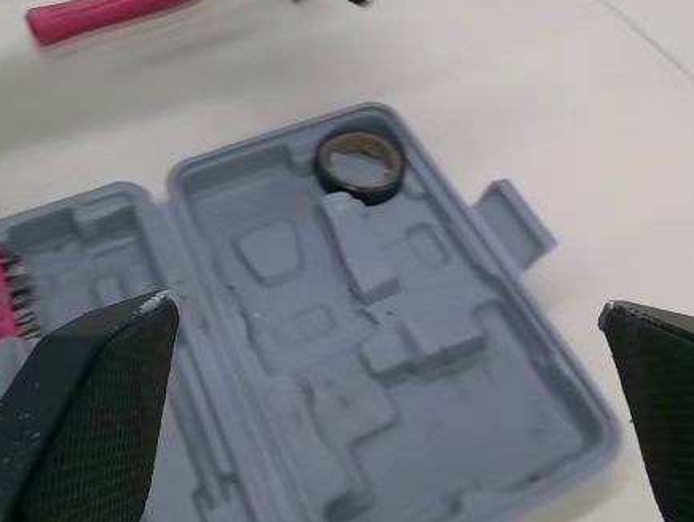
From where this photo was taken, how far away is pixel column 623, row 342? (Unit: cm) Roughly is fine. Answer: It's 10 centimetres away.
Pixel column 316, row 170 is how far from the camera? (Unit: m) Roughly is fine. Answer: I'd estimate 0.30 metres.
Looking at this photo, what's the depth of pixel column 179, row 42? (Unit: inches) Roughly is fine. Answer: Approximately 14 inches.
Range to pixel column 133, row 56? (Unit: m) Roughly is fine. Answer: 0.36 metres or so.
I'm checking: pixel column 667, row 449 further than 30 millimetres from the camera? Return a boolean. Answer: True
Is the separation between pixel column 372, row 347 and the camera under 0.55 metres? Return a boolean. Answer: True
